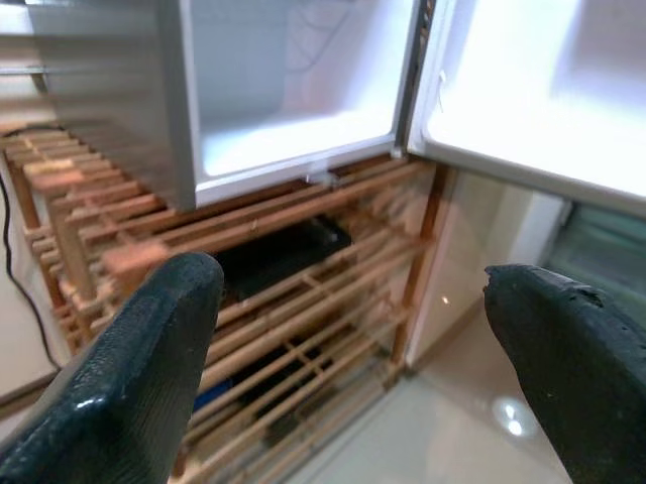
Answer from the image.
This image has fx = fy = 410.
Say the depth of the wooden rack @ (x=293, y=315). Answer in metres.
0.627 m
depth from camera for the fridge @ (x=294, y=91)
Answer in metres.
0.738 m
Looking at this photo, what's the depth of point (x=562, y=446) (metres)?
0.077 m
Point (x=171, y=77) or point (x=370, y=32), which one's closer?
point (x=171, y=77)
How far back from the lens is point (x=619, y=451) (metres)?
0.064 m
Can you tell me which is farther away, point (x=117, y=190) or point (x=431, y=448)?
point (x=431, y=448)
